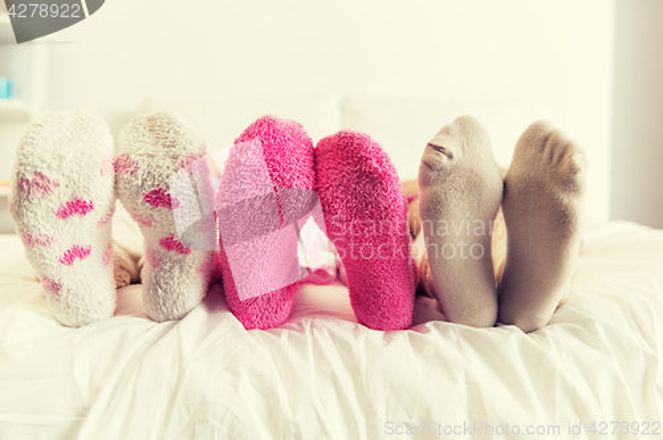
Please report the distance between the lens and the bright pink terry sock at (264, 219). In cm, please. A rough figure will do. 49
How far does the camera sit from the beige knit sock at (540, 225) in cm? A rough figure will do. 51
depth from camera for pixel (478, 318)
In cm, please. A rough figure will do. 52
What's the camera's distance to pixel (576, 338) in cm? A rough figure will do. 49
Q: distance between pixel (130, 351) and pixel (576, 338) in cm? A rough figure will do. 48
